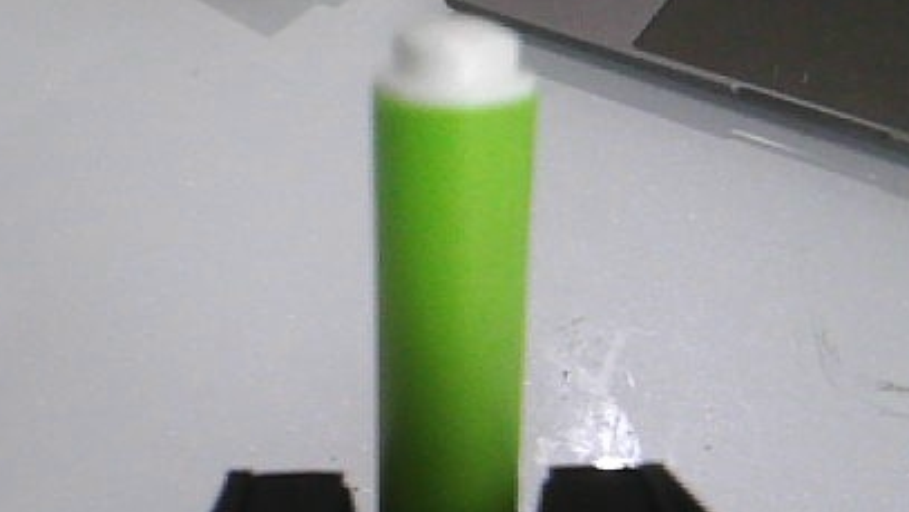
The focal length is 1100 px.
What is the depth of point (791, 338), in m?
0.327
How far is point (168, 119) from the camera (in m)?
0.416
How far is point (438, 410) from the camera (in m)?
0.101
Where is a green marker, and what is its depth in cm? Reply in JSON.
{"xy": [456, 101], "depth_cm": 9.0}
